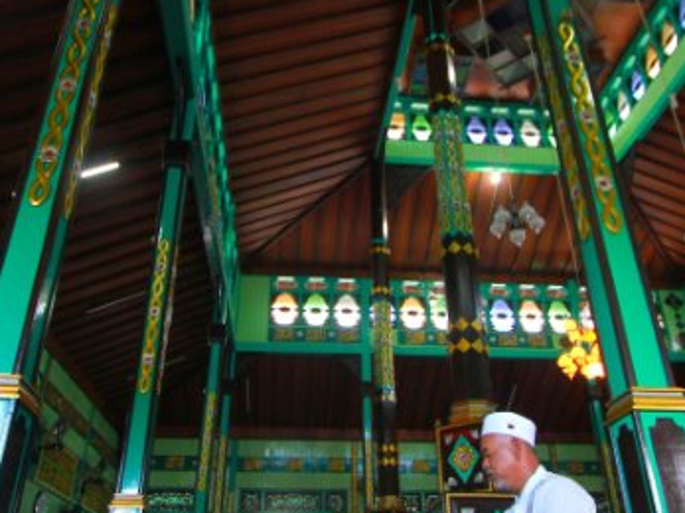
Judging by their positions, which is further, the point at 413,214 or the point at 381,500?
the point at 413,214

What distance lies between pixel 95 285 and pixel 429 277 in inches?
267

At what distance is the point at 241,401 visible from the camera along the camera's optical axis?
42.6 feet

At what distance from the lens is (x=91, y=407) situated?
10.7 meters

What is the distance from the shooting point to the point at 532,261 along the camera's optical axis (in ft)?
43.5

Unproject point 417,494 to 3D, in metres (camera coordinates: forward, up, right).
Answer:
(13.10, -4.80, 1.49)

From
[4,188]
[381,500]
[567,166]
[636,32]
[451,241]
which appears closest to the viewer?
[567,166]

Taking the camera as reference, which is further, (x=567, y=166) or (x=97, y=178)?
(x=97, y=178)

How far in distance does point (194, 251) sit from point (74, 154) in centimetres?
635

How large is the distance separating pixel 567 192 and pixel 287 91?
5.40m

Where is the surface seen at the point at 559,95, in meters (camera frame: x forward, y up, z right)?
(4.05, 0.98, 1.33)

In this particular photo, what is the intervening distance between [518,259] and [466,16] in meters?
5.22

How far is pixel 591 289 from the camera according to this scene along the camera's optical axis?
11.6 feet

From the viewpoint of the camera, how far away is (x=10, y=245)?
2.97 m

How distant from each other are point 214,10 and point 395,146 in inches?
179

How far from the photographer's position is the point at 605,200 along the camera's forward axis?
11.8ft

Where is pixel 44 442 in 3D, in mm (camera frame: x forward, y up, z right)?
(8418, -2453, -3921)

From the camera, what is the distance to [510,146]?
1160cm

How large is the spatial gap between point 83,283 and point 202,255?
1.89m

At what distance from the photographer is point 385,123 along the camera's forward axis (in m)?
10.2

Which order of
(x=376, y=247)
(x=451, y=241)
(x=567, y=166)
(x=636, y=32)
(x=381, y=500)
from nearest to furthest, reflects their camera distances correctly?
(x=567, y=166)
(x=451, y=241)
(x=381, y=500)
(x=376, y=247)
(x=636, y=32)

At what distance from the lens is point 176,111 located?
662 centimetres

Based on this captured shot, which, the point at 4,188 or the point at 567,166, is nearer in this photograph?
the point at 567,166
